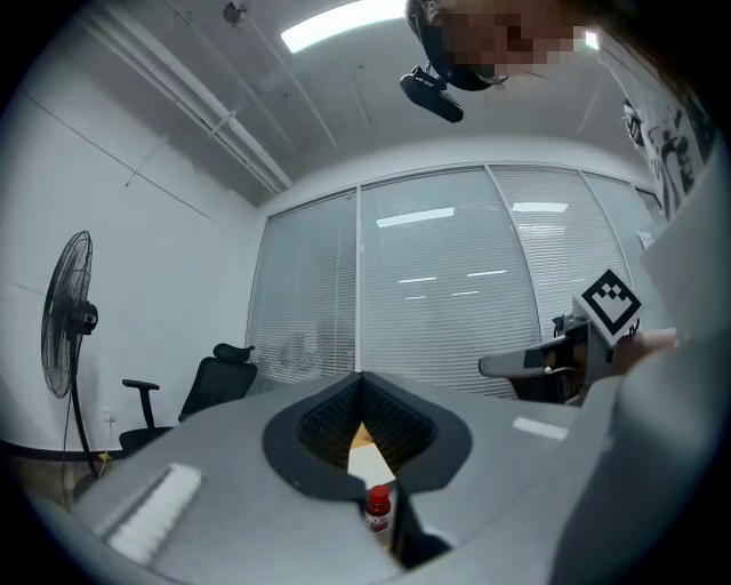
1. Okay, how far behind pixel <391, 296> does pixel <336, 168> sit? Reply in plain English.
Subtracting the depth of pixel <391, 296> from that of pixel <336, 168> gives 50 cm.
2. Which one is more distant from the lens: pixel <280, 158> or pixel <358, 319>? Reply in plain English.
When pixel <280, 158> and pixel <358, 319> are compared by camera distance, the farther is pixel <280, 158>.
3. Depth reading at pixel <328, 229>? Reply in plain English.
The photo places pixel <328, 229> at a depth of 140 cm.
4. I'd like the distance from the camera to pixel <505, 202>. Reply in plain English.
The estimated depth of pixel <505, 202> from the camera is 97 cm.
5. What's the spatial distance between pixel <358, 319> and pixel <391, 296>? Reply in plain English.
Measured in 3D, the distance from pixel <358, 319> to pixel <391, 296> is 26 cm.
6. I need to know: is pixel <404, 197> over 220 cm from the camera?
nope
